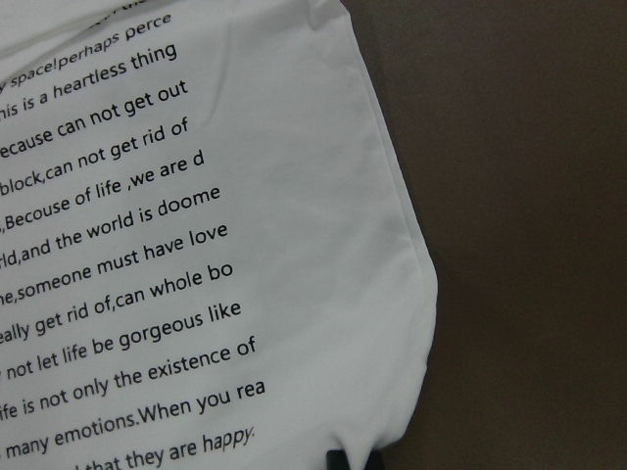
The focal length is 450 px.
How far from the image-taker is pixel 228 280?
0.252m

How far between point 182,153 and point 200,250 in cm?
5.8

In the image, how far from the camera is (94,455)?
0.833ft

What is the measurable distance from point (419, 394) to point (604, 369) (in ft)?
0.294

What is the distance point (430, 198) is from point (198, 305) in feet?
0.461

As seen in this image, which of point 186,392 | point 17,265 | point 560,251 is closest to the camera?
point 560,251

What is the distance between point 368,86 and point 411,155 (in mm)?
46

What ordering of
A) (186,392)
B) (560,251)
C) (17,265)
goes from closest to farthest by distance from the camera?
(560,251)
(186,392)
(17,265)

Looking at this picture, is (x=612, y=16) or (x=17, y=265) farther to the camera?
(x=17, y=265)

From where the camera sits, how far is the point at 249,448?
9.44 inches

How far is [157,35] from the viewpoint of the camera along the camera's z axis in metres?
0.274

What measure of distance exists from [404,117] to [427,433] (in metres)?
0.167

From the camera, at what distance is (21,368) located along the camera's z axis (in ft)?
0.877

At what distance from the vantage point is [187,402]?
249 mm

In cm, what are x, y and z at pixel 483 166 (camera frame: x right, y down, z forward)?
(8.9, -3.5, 23.9)

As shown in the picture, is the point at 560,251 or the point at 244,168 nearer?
the point at 560,251

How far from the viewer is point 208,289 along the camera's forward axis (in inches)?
9.96

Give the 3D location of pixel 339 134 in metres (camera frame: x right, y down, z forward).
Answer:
(0.014, -0.055, 0.251)

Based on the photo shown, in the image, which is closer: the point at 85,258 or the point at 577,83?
the point at 577,83

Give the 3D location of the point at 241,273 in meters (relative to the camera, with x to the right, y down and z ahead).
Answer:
(-0.041, 0.022, 0.251)

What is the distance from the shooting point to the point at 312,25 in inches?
10.25

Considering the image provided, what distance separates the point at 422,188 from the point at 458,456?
0.452 ft

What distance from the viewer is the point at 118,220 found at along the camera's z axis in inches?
10.49
